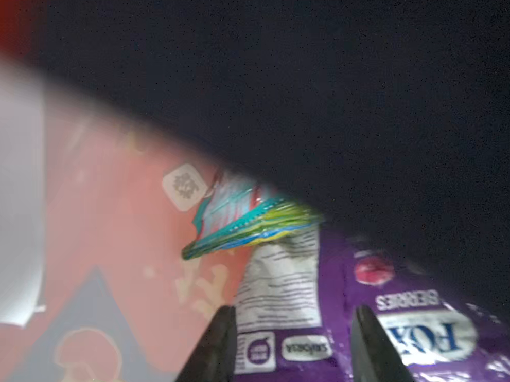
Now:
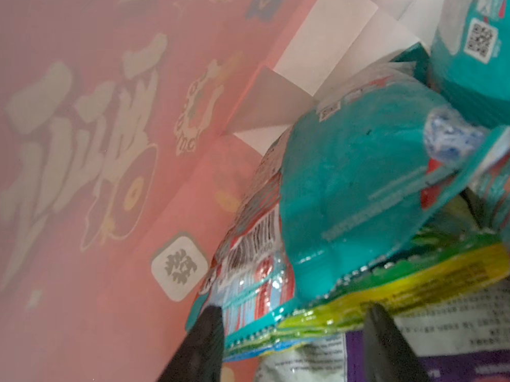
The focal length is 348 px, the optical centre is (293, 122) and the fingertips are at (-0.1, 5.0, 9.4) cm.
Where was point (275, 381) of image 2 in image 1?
[261, 268]
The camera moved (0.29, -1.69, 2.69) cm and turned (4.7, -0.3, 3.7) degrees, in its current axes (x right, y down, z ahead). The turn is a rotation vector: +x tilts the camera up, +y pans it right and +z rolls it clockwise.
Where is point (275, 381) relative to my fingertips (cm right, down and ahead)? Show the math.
Same point in image 1: (261, 268)
Lens distortion: small
With the camera's turn undone = (261, 268) rotated by (-4.7, 0.3, -3.7) degrees = (272, 305)
Disparity in y = 305 - 381 = -76 px
Pixels from centre = 305 - 122 = 183 px
Depth = (focal length * move down - pixels from centre * move ahead) / disparity = (348 * (-1.69) - 183 * 2.69) / (-76) = (-588.12 - 492.27) / (-76) = -1080.39 / (-76) = 14.2 cm
Right of the camera ≈ -0.7 cm
Down from the camera ≈ 9.9 cm
From the fingertips = (right, down, depth) - fingertips = (-0.7, 9.9, 14.2) - (-0.1, 5.0, 9.4) = (-0.6, 4.9, 4.8) cm
If I closed now, would that point be between the fingertips? no
